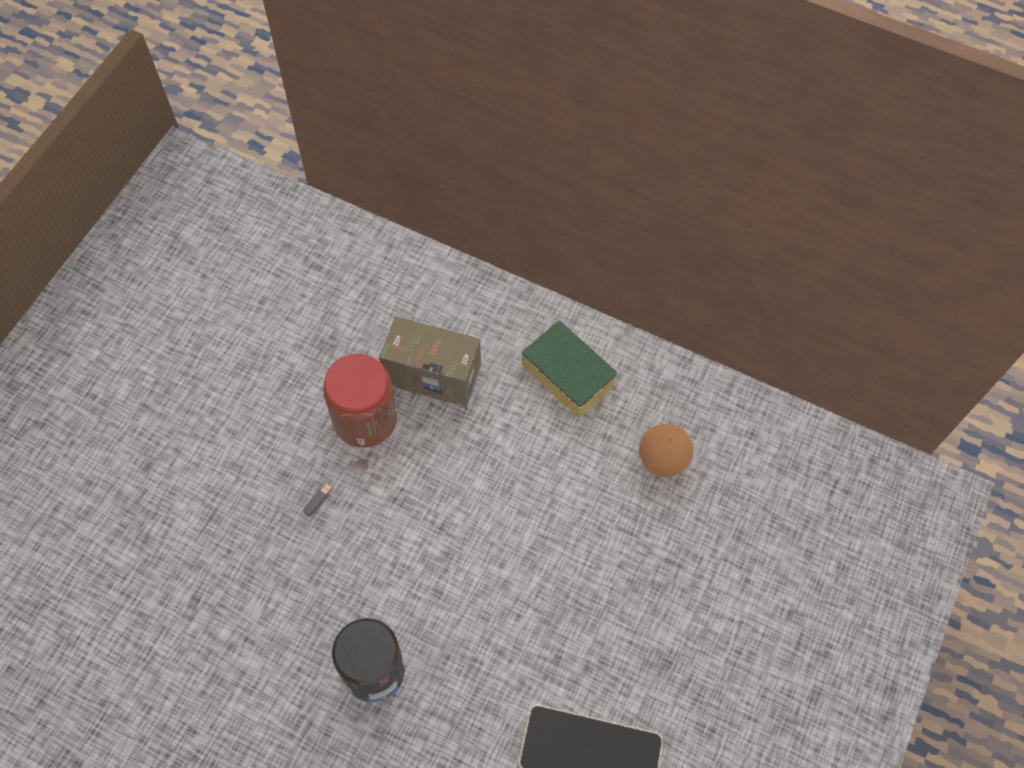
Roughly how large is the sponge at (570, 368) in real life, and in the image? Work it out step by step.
Actual size ≈ 11.6 cm
Edges: (537, 338), (600, 397)
Apparent size = sqrt((600 - 537)^2 + (397 - 338)^2) = 86 px
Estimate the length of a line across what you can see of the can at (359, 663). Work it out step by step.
Actual size ≈ 7.1 cm
Edges: (337, 671), (399, 650)
Apparent size = sqrt((399 - 337)^2 + (671 - 650)^2) = 65 px
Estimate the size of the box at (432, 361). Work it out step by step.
Actual size ≈ 12.4 cm
Edges: (383, 348), (477, 374)
Apparent size = sqrt((477 - 383)^2 + (374 - 348)^2) = 98 px
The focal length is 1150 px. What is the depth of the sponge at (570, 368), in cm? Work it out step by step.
Depth = focal length * actual size / apparent size = 1150 * 11.6 / 86 = 155.1 cm
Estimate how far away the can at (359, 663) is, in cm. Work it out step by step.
Depth = focal length * actual size / apparent size = 1150 * 7.1 / 65 = 125.6 cm
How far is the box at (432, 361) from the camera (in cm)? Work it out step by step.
Depth = focal length * actual size / apparent size = 1150 * 12.4 / 98 = 145.5 cm
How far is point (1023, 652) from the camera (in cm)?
212.6
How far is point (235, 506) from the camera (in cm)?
144.9
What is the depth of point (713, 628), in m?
1.39
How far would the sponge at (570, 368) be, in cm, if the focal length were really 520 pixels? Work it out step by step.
Depth = focal length * actual size / apparent size = 520 * 11.6 / 86 = 70.1 cm
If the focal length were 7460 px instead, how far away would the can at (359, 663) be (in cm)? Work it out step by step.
Depth = focal length * actual size / apparent size = 7460 * 7.1 / 65 = 814.9 cm
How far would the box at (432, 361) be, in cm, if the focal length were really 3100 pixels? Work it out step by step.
Depth = focal length * actual size / apparent size = 3100 * 12.4 / 98 = 392.2 cm
